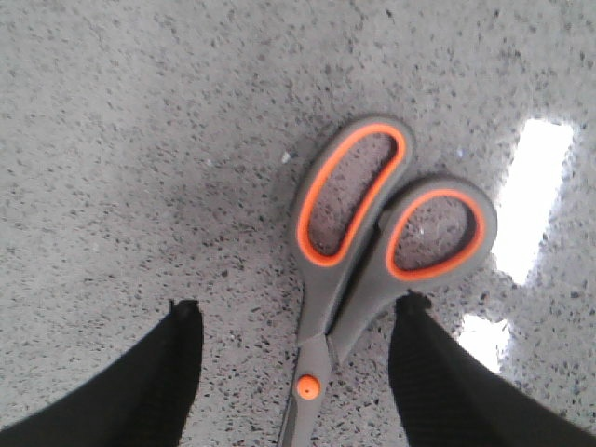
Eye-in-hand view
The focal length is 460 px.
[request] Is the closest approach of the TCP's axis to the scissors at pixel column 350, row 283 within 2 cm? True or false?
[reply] False
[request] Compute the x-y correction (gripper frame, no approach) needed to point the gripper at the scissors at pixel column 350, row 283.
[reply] Right 0.024 m / down 0.031 m
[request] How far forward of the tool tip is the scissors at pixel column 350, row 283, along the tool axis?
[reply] 0.079 m
